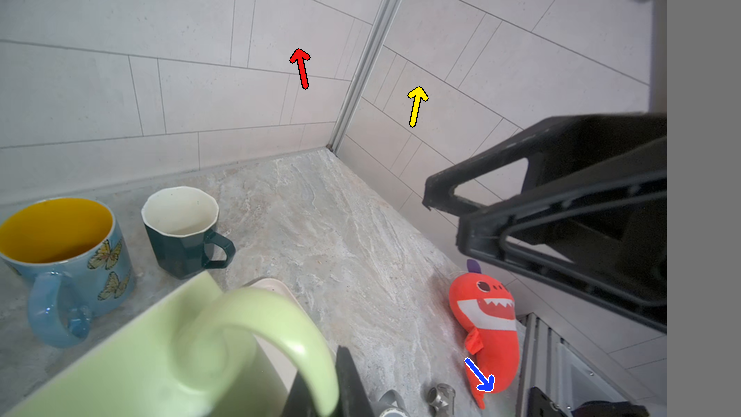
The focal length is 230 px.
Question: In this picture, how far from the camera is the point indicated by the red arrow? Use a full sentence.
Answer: The depth of the point indicated by the red arrow is 20.8 in.

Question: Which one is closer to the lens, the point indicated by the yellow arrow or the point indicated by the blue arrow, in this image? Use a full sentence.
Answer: For the point indicated by the yellow arrow versus the point indicated by the blue arrow, closer to the camera is the point indicated by the blue arrow.

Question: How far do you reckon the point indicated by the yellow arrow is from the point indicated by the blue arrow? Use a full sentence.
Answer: From the point indicated by the yellow arrow to the point indicated by the blue arrow it is 25.0 in.

